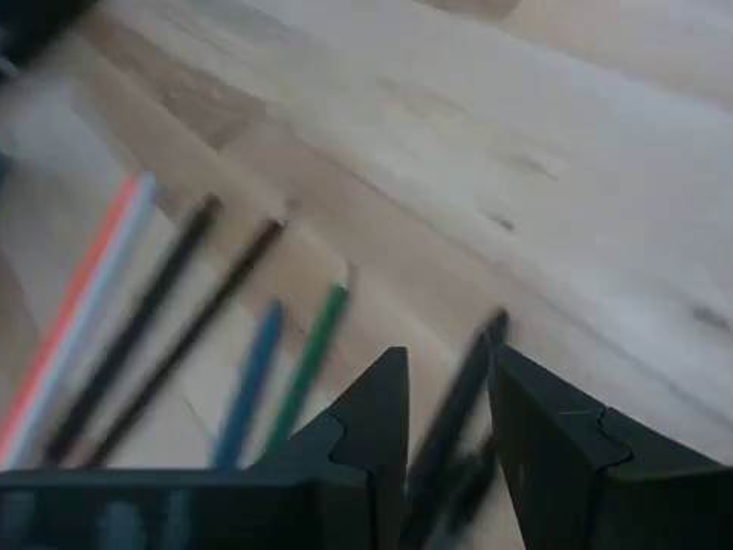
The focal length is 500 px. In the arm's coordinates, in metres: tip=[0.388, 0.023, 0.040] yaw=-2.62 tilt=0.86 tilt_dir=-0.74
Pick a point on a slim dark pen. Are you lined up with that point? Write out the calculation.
Slim dark pen: at (242, 266)
Spot straight below the gripper: (498, 412)
Error right in the image ~ -0.111 m
Error up in the image ~ 0.072 m
Image right, in the arm's axes = (cos(yaw), sin(yaw)) = (cos(-2.62), sin(-2.62)) = (-0.867, -0.498)
Image up, in the arm's axes = (-sin(yaw), cos(yaw)) = (0.498, -0.867)
Move = error right * image right + error up * image up = -0.111 * (-0.867, -0.498) + 0.072 * (0.498, -0.867) = (0.132, -0.007) m
Goal = tip + move = (0.388, 0.023) + (0.132, -0.007) = (0.520, 0.016) m
Distance to move = sqrt(0.132**2 + (-0.007)**2) = 0.132 m
Lined up (within 0.02 m)? 0.132 >= 0.02, so no
